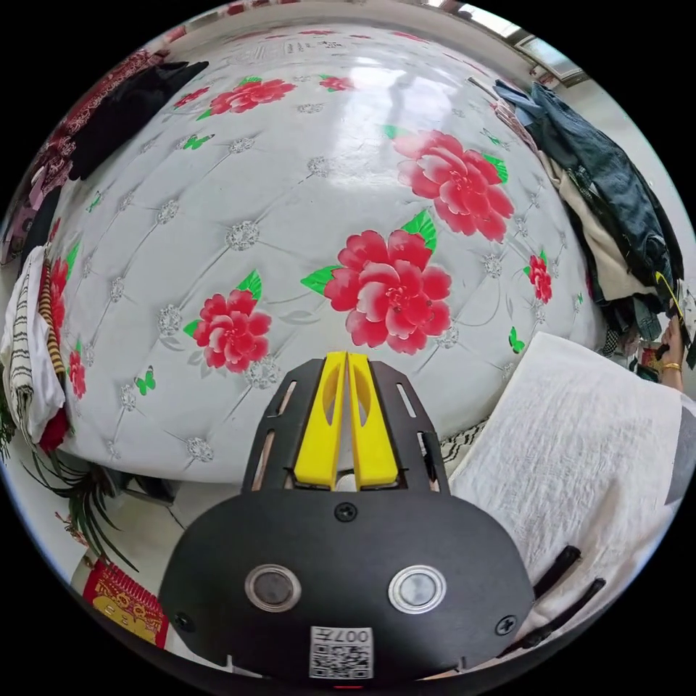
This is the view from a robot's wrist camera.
* **point (234,386)–point (496,218) distance (centimetres):** 44
* **distance from point (373,219) to point (479,231) (centimetres):** 16
* **point (225,305) range from camera (centimetres):** 19
* **viewer distance to point (352,230) (centimetres):** 21
* **sensor-to-point (373,219) distance (centimetres):** 21
* **lens-to-point (479,231) distance (centimetres):** 23
